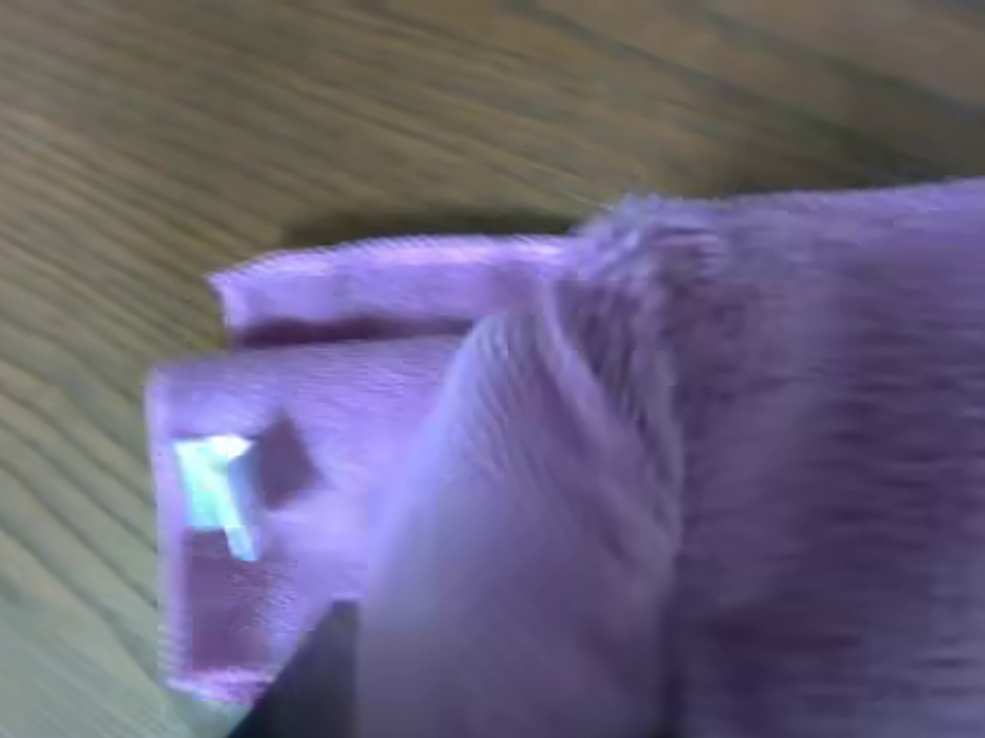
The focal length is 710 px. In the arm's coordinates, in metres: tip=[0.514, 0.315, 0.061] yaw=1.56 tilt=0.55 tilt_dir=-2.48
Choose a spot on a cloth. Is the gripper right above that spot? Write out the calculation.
Cloth: at (767, 417)
Going straight down, the gripper lands at: (429, 651)
Gap right in the picture ≈ 0.043 m
Gap up in the picture ≈ 0.031 m
Picture right, in the arm's axes = (cos(yaw), sin(yaw)) = (cos(1.56), sin(1.56)) = (0.011, 1.000)
Picture up, in the arm's axes = (-sin(yaw), cos(yaw)) = (-1.000, 0.011)
Move = gap right × picture right + gap up × picture up = 0.043 × (0.011, 1.000) + 0.031 × (-1.000, 0.011) = (-0.031, 0.043) m
New position = tip + move = (0.514, 0.315) + (-0.031, 0.043) = (0.483, 0.358) m
Length of the move = √((-0.031)² + 0.043²) = 0.053 m
Lined up (within 0.02 m)? 0.053 ≥ 0.02, so no
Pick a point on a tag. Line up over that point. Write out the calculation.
Tag: at (215, 487)
Going straight down, the gripper lands at: (429, 651)
Gap right in the picture ≈ -0.062 m
Gap up in the picture ≈ 0.014 m
Picture right, in the arm's axes = (cos(yaw), sin(yaw)) = (cos(1.56), sin(1.56)) = (0.011, 1.000)
Picture up, in the arm's axes = (-sin(yaw), cos(yaw)) = (-1.000, 0.011)
Move = gap right × picture right + gap up × picture up = -0.062 × (0.011, 1.000) + 0.014 × (-1.000, 0.011) = (-0.015, -0.062) m
New position = tip + move = (0.514, 0.315) + (-0.015, -0.062) = (0.499, 0.253) m
Length of the move = √((-0.015)² + (-0.062)²) = 0.064 m
Lined up already (within 0.02 m)? 0.064 ≥ 0.02, so no
